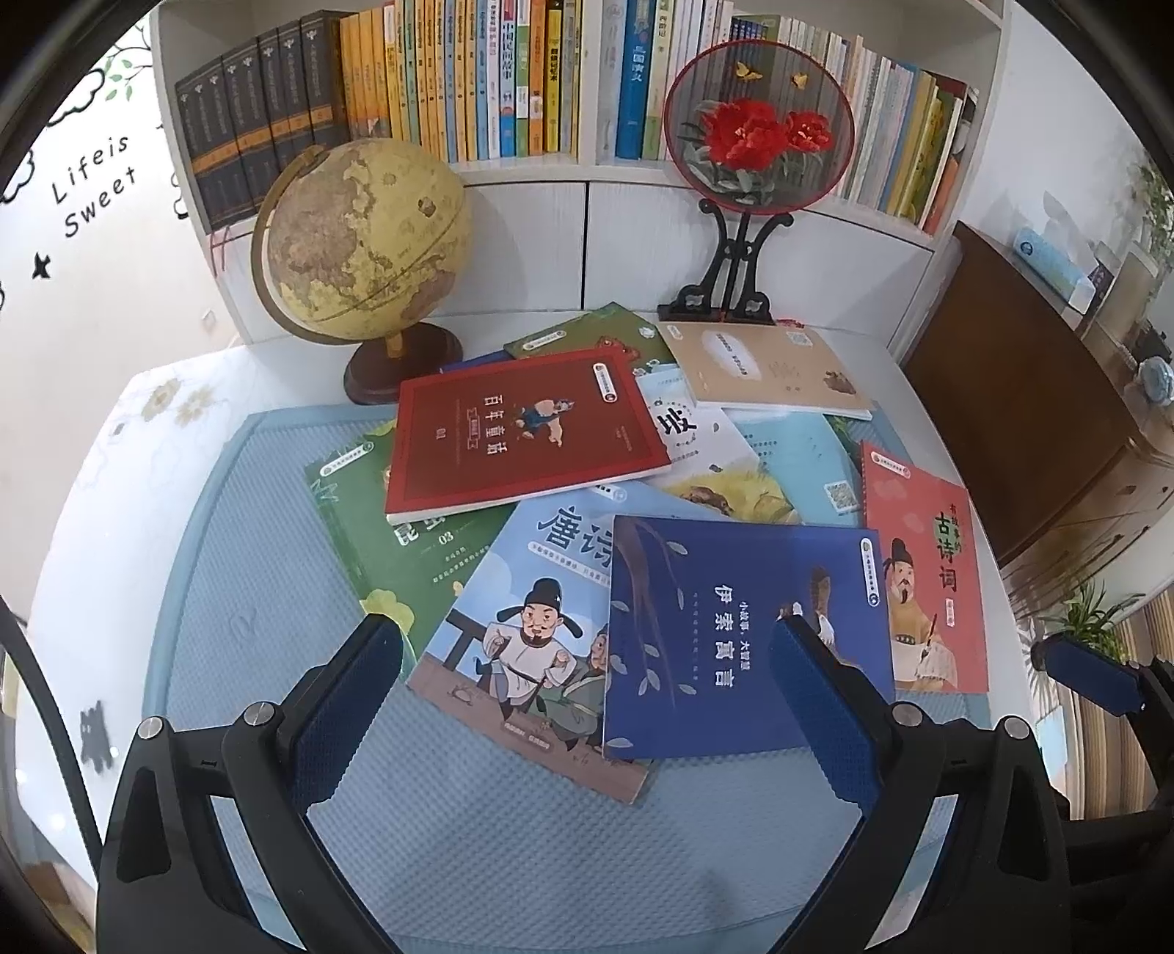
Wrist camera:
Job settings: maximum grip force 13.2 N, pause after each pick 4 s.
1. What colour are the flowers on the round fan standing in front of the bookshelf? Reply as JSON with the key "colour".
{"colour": "red"}
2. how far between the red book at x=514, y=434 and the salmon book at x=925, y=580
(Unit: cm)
39.7
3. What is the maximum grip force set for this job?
The maximum grip force is set to 13.2 N.
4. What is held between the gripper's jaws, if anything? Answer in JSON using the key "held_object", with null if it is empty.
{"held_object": null}
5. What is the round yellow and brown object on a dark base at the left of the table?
A globe
